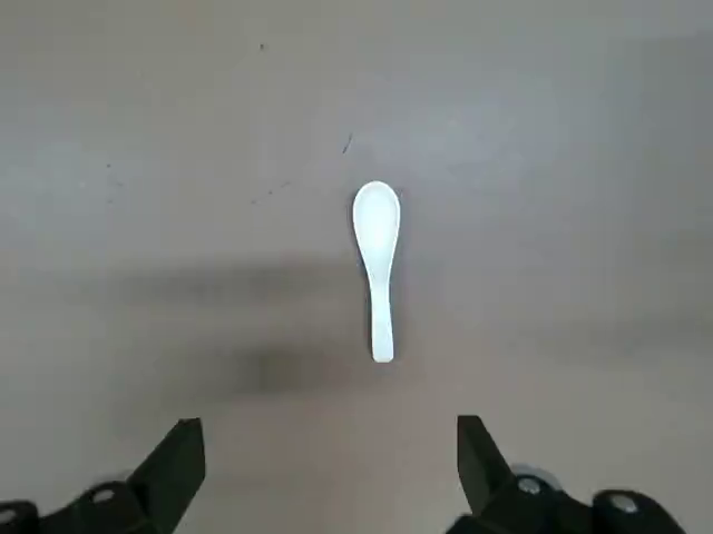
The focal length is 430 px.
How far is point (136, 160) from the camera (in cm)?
34.1
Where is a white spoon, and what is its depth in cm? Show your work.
Position in the image: (377, 210)
Endpoints: (376, 181), (376, 361)
Span in the image = 361 - 181 = 180 px
True span ≈ 14.5 cm
Depth = focal length * true span / span in the image = 430 * 14.5 / 180 = 34.6 cm
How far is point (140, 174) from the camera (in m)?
0.34
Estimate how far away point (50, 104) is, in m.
0.34
